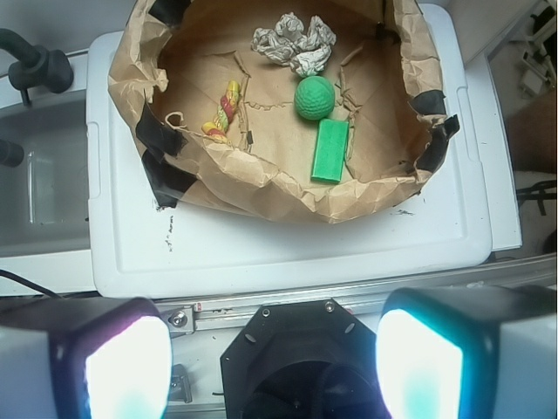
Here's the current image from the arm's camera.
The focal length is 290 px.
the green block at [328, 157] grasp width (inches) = 1.1
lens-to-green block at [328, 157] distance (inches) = 11.3
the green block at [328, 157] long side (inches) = 2.5
